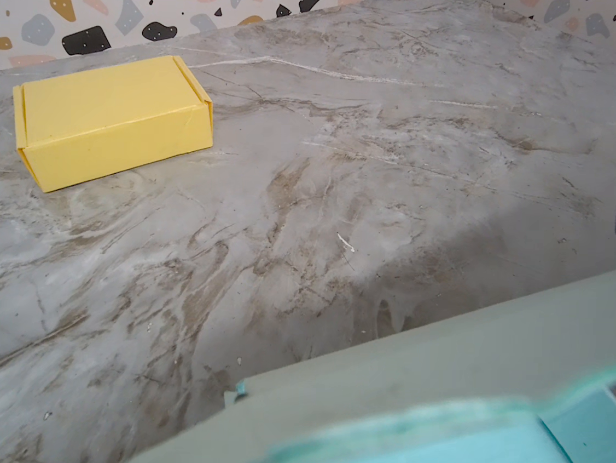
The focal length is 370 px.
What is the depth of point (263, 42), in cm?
50.2
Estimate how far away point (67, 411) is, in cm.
19.5
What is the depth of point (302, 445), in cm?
7.5
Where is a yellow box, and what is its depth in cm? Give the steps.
Pixel: (105, 120)
Endpoints: (17, 143), (204, 91)
Size in the image = sqrt((204 - 17)**2 + (143 - 91)**2) = 194 px
True size ~ 15.2 cm
Depth = focal length * true size / size in the image = 370 * 15.2 / 194 = 29.0 cm
